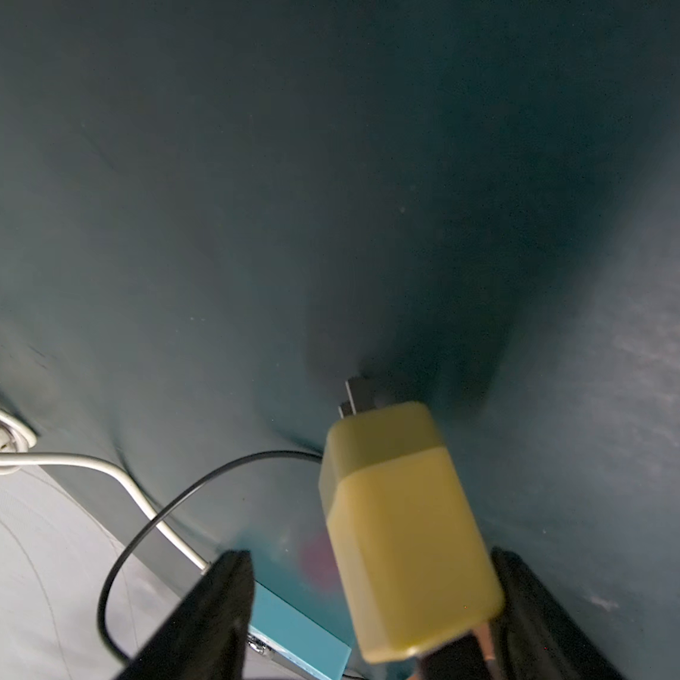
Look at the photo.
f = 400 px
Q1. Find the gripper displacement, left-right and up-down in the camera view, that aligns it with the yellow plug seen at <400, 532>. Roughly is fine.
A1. 1 cm to the right and 2 cm up, then it's aligned.

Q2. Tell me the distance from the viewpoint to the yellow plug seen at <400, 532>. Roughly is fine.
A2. About 8 cm.

